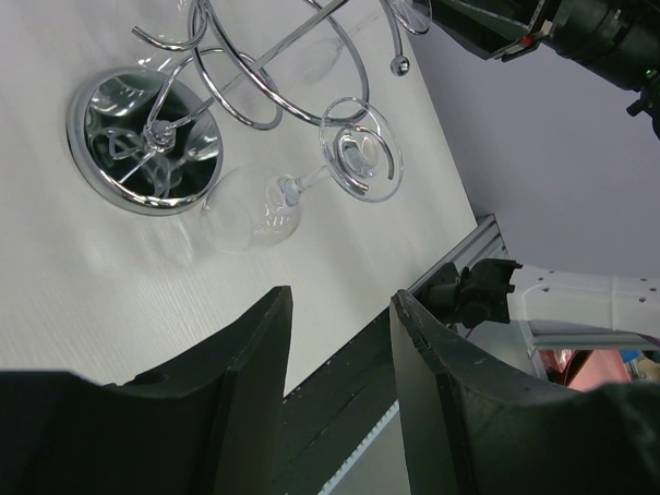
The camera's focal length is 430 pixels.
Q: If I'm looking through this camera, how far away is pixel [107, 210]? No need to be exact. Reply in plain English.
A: I'd say 390 millimetres.
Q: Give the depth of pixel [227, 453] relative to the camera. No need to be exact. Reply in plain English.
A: Pixel [227, 453] sits about 73 millimetres away.
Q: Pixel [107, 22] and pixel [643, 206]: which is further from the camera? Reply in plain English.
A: Pixel [643, 206] is the farther one.
